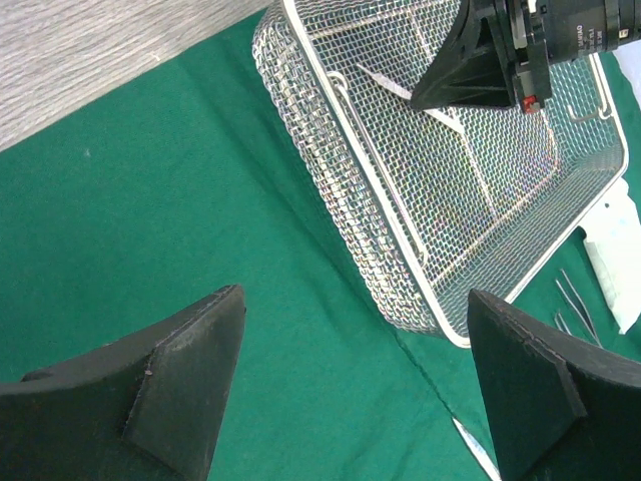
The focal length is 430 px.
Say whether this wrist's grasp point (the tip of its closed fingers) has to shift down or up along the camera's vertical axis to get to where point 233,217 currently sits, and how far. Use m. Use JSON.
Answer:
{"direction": "up", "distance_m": 0.033}

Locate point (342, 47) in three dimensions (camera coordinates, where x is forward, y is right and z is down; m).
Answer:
(0.327, 0.017, -0.146)

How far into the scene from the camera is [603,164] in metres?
0.44

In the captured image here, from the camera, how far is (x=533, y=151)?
44.9 centimetres

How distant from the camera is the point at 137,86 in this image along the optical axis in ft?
0.82

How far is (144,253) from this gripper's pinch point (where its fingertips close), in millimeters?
143

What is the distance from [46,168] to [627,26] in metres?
0.32

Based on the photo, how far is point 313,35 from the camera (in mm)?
316

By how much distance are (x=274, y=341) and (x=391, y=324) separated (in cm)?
9.4

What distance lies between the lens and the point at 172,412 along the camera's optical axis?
0.317ft

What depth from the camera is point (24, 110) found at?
223 mm

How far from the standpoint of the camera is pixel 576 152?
46.5 cm

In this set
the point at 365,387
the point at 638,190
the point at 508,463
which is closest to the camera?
the point at 508,463

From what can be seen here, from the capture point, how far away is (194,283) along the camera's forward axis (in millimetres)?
255

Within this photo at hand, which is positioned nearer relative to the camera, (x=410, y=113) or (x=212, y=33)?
(x=212, y=33)

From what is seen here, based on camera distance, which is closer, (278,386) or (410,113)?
(278,386)

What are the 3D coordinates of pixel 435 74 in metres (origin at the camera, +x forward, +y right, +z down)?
(0.304, 0.083, -0.119)

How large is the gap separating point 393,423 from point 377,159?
0.648 feet

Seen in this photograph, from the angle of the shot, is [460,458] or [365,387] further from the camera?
[460,458]

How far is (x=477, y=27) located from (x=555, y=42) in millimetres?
47

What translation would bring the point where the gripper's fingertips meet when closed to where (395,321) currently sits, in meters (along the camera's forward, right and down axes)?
(0.159, 0.042, 0.039)

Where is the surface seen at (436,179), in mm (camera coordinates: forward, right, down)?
(366, 100, -52)

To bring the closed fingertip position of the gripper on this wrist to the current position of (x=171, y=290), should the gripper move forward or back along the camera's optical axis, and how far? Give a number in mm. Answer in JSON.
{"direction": "forward", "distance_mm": 99}

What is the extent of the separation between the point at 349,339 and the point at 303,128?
14.6 centimetres

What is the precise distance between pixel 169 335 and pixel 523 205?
41.5 cm

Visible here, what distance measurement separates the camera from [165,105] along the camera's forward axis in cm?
25.8

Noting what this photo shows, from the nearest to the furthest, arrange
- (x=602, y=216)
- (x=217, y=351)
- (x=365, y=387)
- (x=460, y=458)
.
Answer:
(x=217, y=351), (x=365, y=387), (x=460, y=458), (x=602, y=216)
